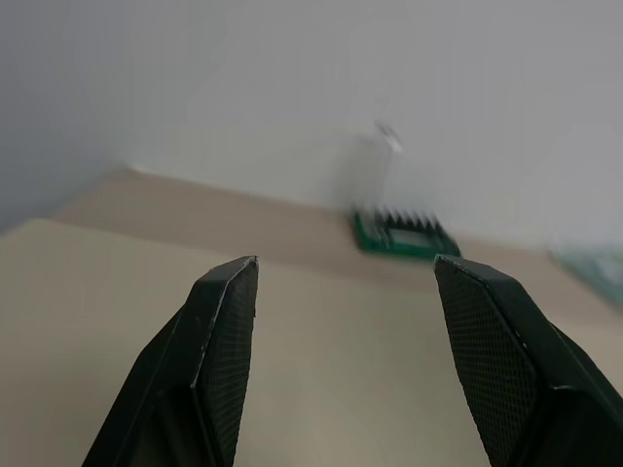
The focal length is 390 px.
Depth estimate for the green bit holder located at (x=398, y=236), please. I need it in mm. Roughly is fine.
=> 546 mm
how about the spot at (x=401, y=207), is it farther than 500 mm from the camera
=> yes
Tell me how far it is between the green bit holder located at (x=398, y=236) and the spot at (x=254, y=270). I need it in mm. Roughly is fine.
=> 469 mm
